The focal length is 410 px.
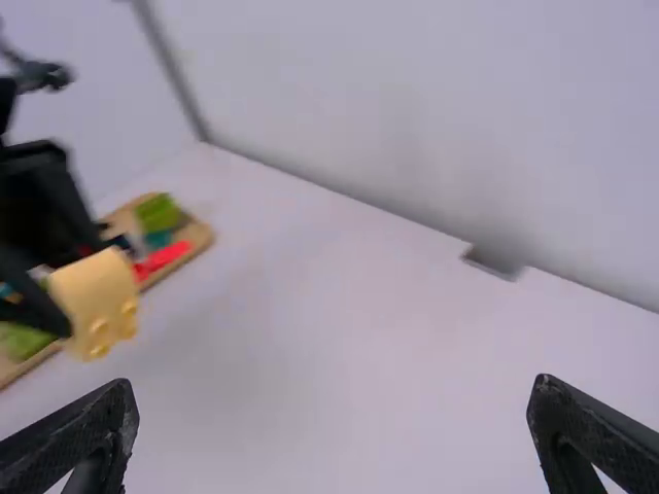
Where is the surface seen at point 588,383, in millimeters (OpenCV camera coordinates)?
(206, 105, 320)

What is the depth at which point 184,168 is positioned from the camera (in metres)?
0.807

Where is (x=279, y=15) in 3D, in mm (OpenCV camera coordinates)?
(-63, -292, 495)

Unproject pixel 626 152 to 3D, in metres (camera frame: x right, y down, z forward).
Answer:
(0.231, -0.077, 0.312)

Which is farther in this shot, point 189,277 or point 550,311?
point 189,277

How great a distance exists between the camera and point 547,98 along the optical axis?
329 mm

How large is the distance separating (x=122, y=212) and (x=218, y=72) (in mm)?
301

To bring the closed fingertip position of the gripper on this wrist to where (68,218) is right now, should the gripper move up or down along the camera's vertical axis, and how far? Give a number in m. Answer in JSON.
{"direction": "up", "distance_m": 0.052}

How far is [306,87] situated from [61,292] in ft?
1.460

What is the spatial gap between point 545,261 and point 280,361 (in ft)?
0.976

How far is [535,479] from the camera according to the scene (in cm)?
28.1

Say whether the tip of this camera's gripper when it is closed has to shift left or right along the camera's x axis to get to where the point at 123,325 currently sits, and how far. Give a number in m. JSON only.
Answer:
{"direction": "left", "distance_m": 0.104}

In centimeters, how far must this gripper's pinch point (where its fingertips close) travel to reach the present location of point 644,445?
5.8

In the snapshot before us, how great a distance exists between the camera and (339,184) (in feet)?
2.024

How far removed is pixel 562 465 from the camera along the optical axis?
8.2 centimetres

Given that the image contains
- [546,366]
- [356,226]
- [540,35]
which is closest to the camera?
[540,35]

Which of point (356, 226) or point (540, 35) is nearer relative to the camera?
point (540, 35)

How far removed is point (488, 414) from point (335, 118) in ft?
1.292

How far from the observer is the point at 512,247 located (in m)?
0.449

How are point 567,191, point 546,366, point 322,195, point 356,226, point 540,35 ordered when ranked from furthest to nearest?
point 322,195, point 356,226, point 567,191, point 546,366, point 540,35

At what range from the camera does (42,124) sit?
0.744 meters

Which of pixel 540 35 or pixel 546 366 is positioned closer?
pixel 540 35

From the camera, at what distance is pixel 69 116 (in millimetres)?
769

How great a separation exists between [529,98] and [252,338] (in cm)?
35.2

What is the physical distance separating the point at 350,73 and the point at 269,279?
0.864 feet

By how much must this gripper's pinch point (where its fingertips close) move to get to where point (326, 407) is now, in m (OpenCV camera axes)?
(-0.004, 0.103, 0.263)

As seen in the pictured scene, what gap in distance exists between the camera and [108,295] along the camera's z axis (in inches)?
7.54
